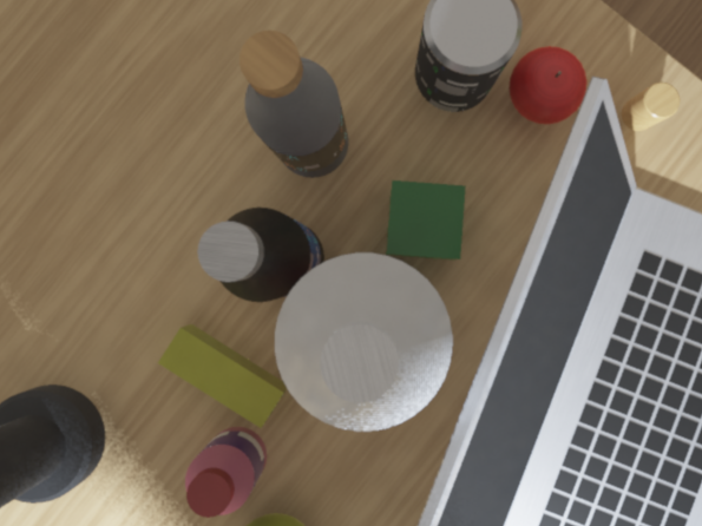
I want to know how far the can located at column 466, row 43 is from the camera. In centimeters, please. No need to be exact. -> roughly 46 cm
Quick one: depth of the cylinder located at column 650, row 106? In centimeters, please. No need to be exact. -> roughly 52 cm
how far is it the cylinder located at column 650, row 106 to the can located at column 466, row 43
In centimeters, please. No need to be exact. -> roughly 17 cm
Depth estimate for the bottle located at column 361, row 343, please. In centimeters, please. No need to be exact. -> roughly 27 cm
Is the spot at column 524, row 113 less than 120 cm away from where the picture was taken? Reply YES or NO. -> YES
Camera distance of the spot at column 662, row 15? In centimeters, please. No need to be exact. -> roughly 135 cm
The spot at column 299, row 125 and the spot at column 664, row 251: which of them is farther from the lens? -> the spot at column 664, row 251
